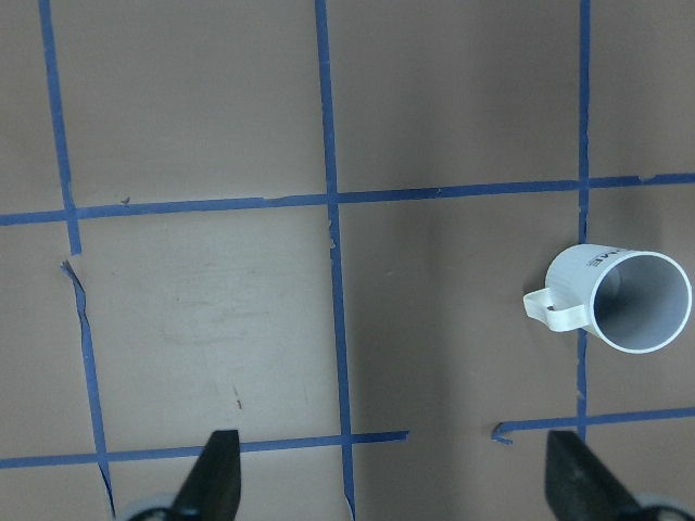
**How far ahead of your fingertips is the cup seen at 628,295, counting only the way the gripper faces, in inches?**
12.1 inches

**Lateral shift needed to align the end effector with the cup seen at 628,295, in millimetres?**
Right 242 millimetres

